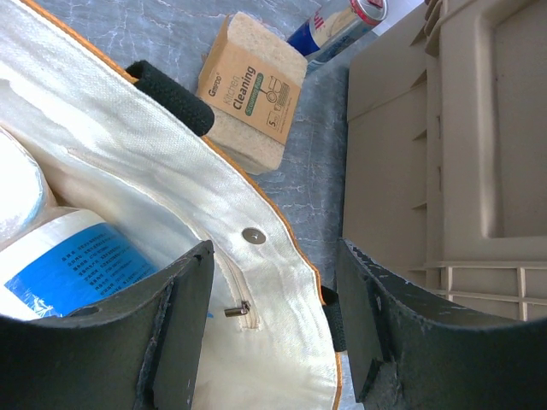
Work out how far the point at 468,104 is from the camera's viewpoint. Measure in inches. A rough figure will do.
10
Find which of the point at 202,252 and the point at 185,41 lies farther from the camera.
point at 185,41
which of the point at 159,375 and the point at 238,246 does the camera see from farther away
point at 238,246
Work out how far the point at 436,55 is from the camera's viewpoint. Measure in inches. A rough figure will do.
12
